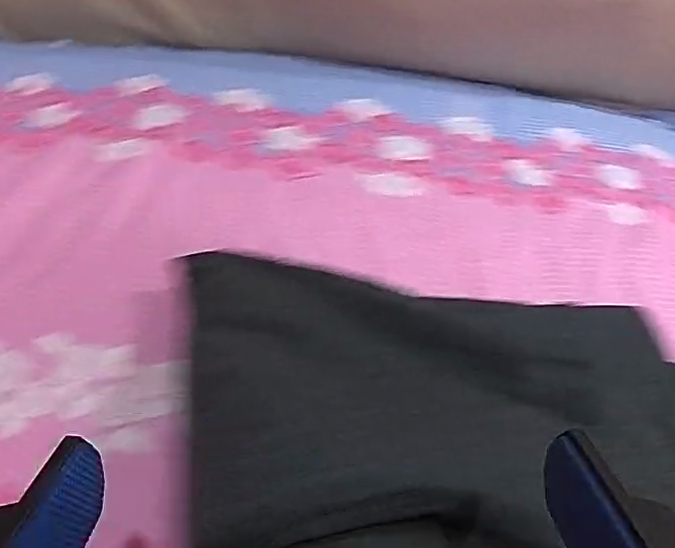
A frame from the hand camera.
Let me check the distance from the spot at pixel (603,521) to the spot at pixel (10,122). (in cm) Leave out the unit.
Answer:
49.4
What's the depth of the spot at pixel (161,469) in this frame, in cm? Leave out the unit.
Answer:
24.4
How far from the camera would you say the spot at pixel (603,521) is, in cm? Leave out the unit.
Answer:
8.7
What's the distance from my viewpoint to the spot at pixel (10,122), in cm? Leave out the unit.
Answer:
44.1
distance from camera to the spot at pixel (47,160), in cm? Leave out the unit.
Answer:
40.6
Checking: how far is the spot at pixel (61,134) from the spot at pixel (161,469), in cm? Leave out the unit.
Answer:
30.3
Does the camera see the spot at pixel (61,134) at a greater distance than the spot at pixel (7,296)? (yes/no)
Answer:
yes
